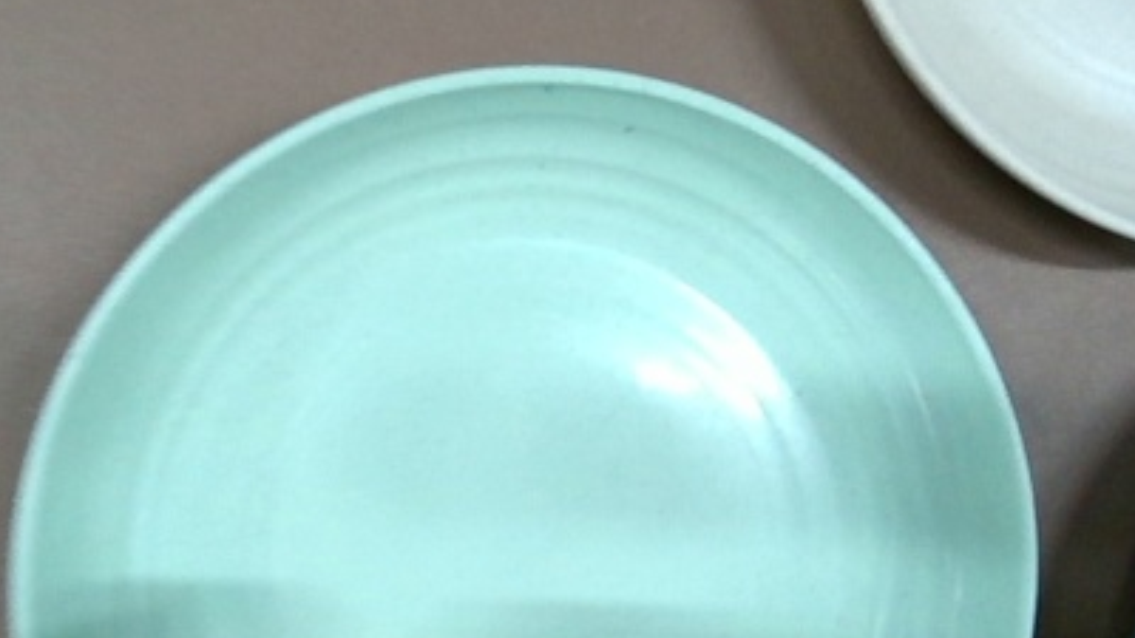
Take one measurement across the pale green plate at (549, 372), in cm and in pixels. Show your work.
Real span ~ 19.2 cm
Edge pixels: (36, 438), (1027, 504)
Span in the image = sqrt((1027 - 36)**2 + (504 - 438)**2) = 993 px
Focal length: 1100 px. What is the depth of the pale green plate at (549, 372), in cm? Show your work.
Distance from the camera = focal length * real span / span in the image = 1100 * 19.2 / 993 = 21.3 cm
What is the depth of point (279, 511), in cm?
23.0
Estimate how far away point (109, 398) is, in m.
0.206
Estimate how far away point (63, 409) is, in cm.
19.6
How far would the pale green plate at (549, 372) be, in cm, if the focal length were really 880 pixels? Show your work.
Distance from the camera = focal length * real span / span in the image = 880 * 19.2 / 993 = 17.0 cm
